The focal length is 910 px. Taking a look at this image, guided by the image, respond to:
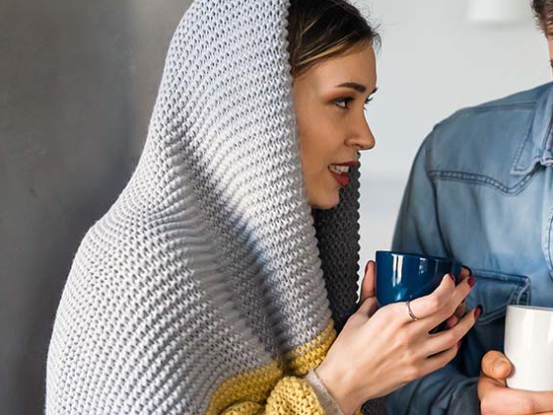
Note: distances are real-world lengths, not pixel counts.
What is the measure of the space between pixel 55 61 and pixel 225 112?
0.43 meters

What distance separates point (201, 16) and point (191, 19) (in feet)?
0.06

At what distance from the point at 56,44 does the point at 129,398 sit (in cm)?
61

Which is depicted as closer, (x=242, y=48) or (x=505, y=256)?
(x=242, y=48)

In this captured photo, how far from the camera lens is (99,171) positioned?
1.37 metres

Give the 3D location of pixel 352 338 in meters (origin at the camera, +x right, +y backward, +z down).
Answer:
(0.09, -1.02, 0.15)

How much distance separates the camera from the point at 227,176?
3.40ft

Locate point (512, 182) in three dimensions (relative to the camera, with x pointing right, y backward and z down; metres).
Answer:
(0.32, -1.21, -0.03)

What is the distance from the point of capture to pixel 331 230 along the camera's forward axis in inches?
46.3

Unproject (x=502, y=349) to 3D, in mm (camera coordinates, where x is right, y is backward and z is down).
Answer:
(303, -1198, 191)

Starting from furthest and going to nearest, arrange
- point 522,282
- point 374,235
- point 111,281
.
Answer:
point 374,235, point 522,282, point 111,281

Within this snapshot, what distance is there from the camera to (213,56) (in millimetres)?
1037

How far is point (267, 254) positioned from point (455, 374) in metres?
0.35

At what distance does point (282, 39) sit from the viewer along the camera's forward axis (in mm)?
1009

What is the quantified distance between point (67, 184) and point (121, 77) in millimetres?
174

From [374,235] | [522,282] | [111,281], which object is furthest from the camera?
[374,235]

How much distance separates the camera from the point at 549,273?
116cm

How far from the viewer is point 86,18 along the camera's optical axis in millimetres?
1353

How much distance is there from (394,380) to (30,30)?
2.40 ft

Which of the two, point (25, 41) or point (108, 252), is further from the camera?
point (25, 41)

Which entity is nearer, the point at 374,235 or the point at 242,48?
the point at 242,48

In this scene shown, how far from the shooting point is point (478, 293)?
121cm

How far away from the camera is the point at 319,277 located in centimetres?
106
